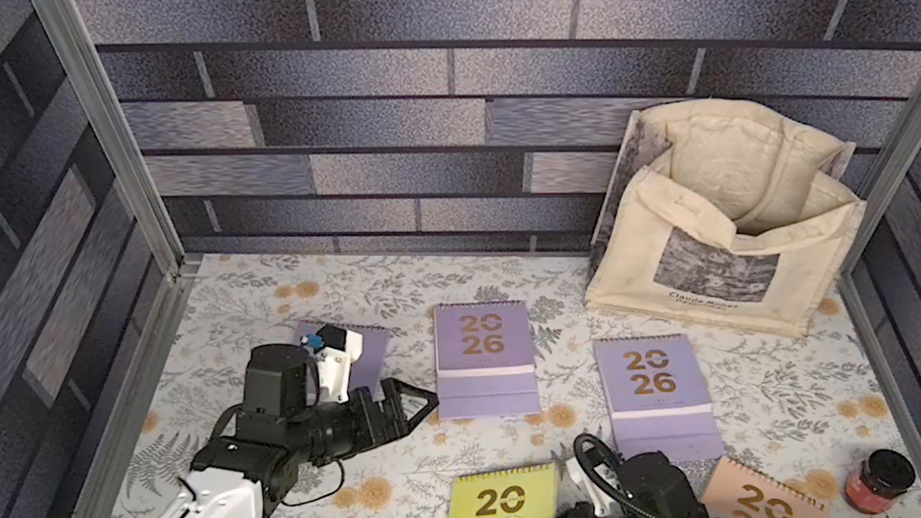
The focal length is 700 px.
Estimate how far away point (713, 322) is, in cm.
114.0
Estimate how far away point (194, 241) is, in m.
1.255
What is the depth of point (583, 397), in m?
1.056
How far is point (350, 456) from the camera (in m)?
0.773
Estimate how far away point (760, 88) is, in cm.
103.8
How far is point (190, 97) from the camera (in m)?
1.029
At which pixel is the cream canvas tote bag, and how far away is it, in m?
(731, 210), 1.150 m
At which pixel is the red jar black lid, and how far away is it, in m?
(877, 480), 0.879 m
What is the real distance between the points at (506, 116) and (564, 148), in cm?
11.1
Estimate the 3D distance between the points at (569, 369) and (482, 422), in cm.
16.1
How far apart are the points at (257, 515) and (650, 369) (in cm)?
66.3
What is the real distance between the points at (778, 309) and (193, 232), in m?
0.994
